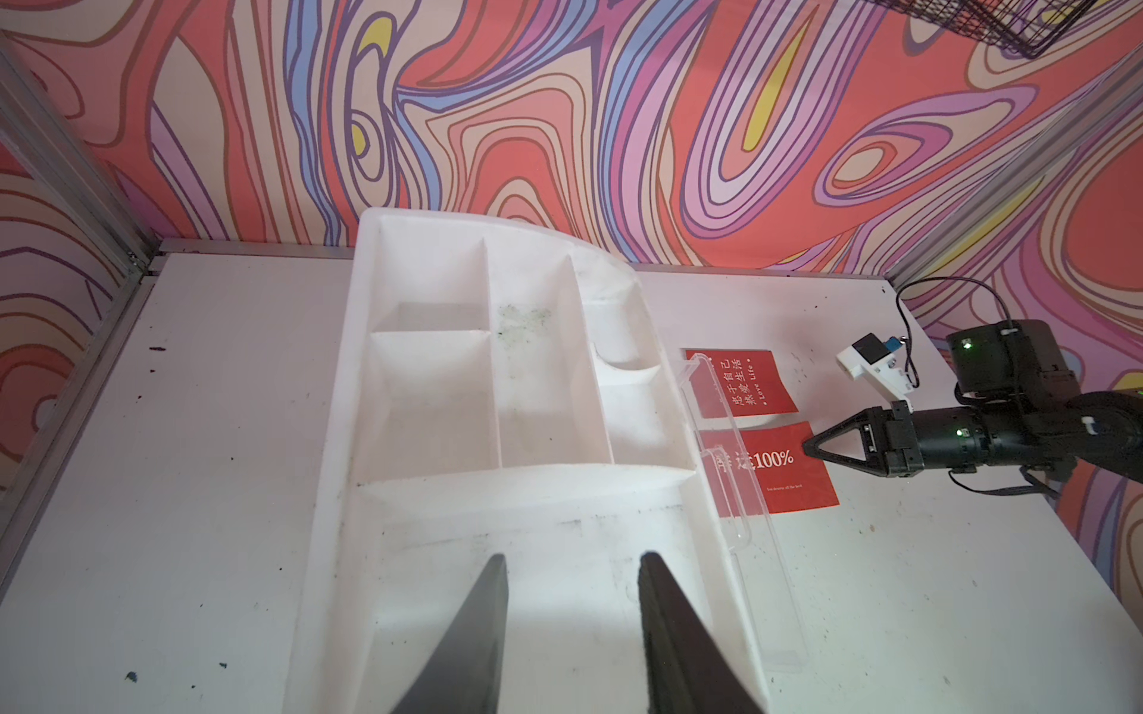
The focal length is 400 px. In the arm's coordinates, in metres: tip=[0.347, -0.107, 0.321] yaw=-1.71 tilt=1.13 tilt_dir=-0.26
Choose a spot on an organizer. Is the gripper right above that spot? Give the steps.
Organizer: pixel (458, 353)
Going straight down, the gripper lands at: (519, 619)
Offset right in the picture ≈ -0.042 m
Offset up in the picture ≈ 0.099 m
Picture right, in the arm's axes = (cos(yaw), sin(yaw)) = (cos(-1.71), sin(-1.71)) = (-0.139, -0.990)
Picture up, in the arm's axes = (-sin(yaw), cos(yaw)) = (0.990, -0.139)
Move = offset right * picture right + offset up * picture up = -0.042 * (-0.139, -0.990) + 0.099 * (0.990, -0.139) = (0.104, 0.028) m
Target = tip + move = (0.347, -0.107) + (0.104, 0.028) = (0.451, -0.079) m
Distance to move = sqrt(0.104^2 + 0.028^2) = 0.108 m
Lined up (within 0.02 m)? 0.108 >= 0.02, so no
